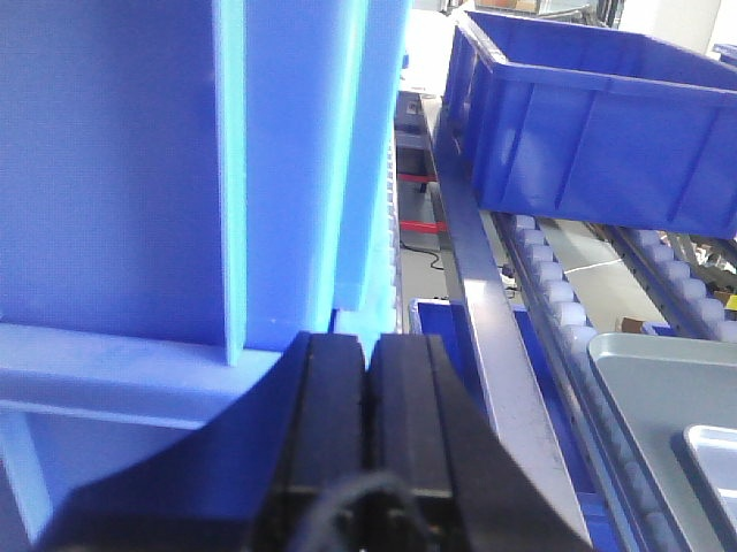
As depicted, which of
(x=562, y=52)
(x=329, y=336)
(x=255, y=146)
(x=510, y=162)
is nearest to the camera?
(x=329, y=336)

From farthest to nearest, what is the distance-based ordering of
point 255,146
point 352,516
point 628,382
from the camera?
point 628,382 → point 255,146 → point 352,516

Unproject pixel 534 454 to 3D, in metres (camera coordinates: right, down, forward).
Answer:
(0.110, 0.125, 0.347)

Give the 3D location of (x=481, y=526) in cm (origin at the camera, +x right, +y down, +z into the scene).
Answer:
(1.4, 3.0, 6.2)

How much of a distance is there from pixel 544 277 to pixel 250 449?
0.532 metres

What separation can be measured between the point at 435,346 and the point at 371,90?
11.9 cm

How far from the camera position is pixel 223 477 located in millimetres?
68

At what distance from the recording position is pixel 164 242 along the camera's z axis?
19.6 centimetres

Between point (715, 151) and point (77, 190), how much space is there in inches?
25.39

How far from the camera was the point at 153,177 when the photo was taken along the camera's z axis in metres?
0.187

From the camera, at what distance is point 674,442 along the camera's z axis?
1.180 ft

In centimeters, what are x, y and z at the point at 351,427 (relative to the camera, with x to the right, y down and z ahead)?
(0.0, 2.7, 8.5)

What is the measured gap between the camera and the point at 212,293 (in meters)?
0.202

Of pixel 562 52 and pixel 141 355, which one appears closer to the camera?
pixel 141 355

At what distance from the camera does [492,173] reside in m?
0.649

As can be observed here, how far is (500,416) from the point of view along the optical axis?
368mm

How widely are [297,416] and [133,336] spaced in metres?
0.147

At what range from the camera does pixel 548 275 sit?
569 millimetres

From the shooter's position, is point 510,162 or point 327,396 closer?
point 327,396

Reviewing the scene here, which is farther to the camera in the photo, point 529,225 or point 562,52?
point 562,52

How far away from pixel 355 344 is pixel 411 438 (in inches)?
1.22

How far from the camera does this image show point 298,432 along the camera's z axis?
82 mm

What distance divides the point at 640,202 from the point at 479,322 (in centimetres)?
32.3
